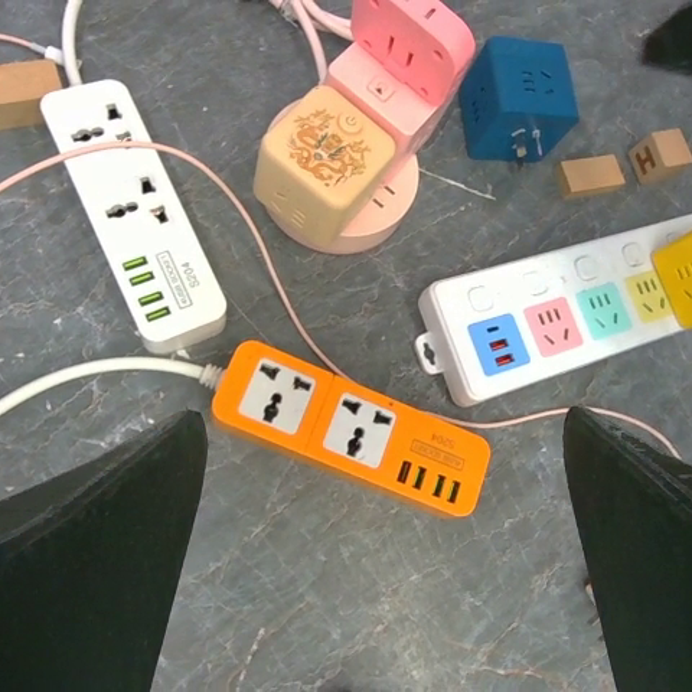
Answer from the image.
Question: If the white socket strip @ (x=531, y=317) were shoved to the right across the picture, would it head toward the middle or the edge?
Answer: the edge

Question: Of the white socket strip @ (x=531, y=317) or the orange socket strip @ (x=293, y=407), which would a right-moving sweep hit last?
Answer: the white socket strip

